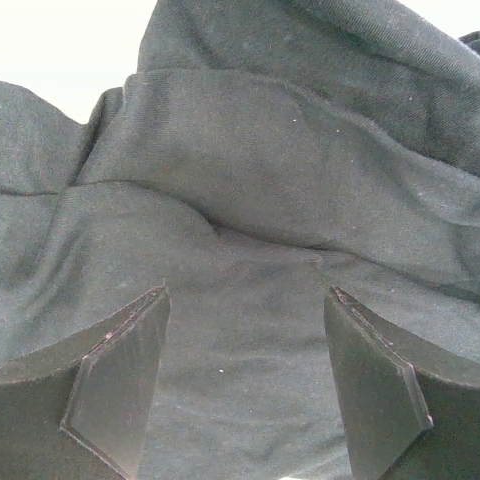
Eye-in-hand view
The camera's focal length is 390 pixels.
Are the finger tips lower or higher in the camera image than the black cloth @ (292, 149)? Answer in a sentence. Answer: The finger tips are lower in the camera image.
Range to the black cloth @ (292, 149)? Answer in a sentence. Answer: Its depth is about 0.163 m.
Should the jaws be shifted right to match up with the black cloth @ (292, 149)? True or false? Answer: true
